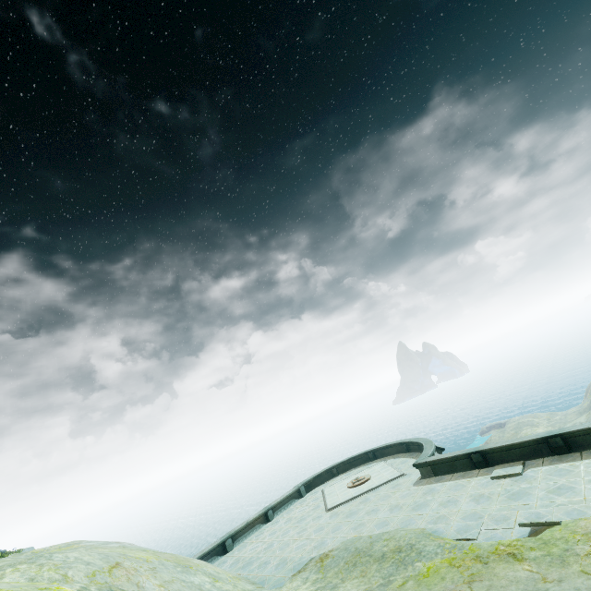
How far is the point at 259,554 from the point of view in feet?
55.8

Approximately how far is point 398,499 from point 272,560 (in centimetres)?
740

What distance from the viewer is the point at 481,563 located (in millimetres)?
8180

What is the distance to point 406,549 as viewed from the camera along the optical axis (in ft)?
34.0

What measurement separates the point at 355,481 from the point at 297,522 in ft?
16.3

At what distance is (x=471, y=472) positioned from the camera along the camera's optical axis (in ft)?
51.6

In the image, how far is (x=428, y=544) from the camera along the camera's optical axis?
10219 millimetres

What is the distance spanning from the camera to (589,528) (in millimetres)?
7781

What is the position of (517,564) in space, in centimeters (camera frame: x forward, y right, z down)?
(764, 574, 696)

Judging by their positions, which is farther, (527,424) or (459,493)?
(527,424)

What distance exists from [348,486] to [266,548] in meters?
7.14

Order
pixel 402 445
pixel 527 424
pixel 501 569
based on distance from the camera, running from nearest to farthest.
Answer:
pixel 501 569, pixel 402 445, pixel 527 424

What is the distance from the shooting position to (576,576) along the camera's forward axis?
6.61 metres

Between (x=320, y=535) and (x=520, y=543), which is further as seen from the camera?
(x=320, y=535)

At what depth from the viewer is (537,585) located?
6.82 metres

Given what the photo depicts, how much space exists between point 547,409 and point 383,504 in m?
87.7

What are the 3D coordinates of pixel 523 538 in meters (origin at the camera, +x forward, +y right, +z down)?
(8.52, 6.56, 7.01)

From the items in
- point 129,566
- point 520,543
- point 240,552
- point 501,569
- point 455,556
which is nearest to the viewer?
point 501,569

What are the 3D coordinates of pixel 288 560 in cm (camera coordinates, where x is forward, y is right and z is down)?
(1477, -35, 1322)

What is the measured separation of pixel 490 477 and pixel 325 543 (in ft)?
28.4

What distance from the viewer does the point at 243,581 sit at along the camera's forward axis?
13.5 metres

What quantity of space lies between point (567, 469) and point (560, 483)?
1194 mm

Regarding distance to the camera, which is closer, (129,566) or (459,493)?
(129,566)
